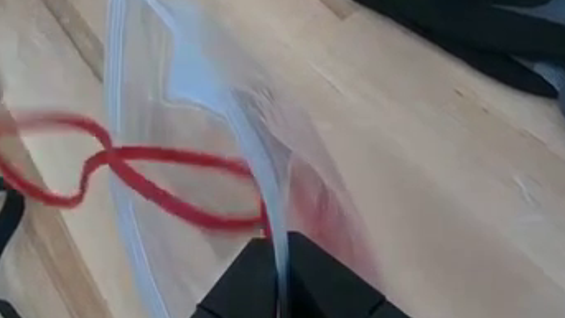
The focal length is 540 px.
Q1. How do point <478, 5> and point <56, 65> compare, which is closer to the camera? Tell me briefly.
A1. Should be point <478, 5>.

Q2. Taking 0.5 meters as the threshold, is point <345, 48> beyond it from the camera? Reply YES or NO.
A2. NO.

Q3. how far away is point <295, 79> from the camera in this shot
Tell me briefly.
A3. The depth is 0.314 meters.

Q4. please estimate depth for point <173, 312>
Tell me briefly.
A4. That's 0.277 meters.

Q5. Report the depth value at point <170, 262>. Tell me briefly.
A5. It's roughly 0.290 meters from the lens.

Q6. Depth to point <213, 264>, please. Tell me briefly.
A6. Maybe 0.282 meters.

